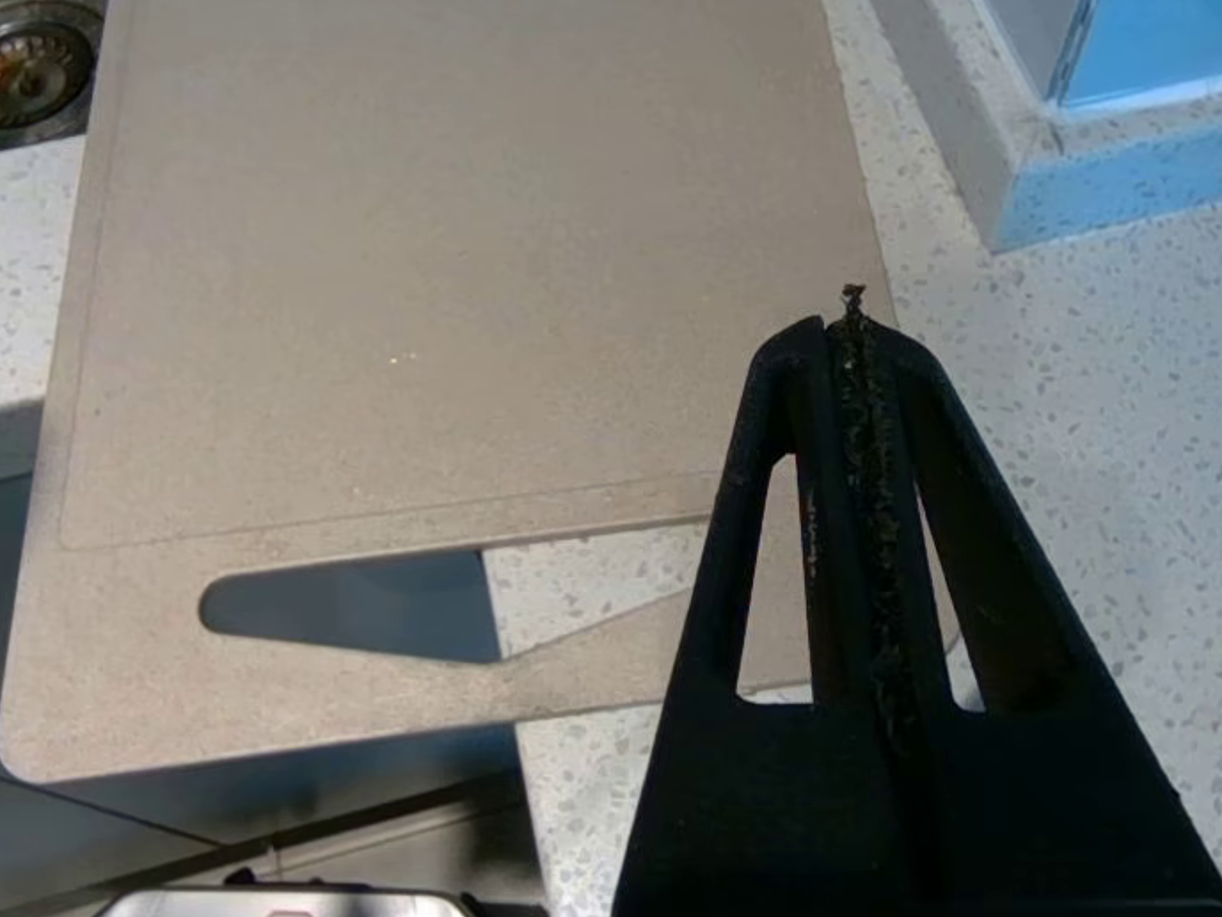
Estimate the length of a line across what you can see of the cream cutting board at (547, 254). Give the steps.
Physical span ~ 25.1 cm
Endpoints: (61, 299), (875, 225)
Span in the image = sqrt((875 - 61)**2 + (299 - 225)**2) = 817 px
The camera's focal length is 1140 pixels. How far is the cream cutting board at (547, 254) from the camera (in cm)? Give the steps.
Distance = focal length * physical span / span in the image = 1140 * 25.1 / 817 = 35.0 cm
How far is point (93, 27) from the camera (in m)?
0.684
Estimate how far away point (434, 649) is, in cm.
30.3
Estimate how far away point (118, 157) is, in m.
0.367
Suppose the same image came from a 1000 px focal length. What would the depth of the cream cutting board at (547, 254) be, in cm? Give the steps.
Distance = focal length * physical span / span in the image = 1000 * 25.1 / 817 = 30.7 cm
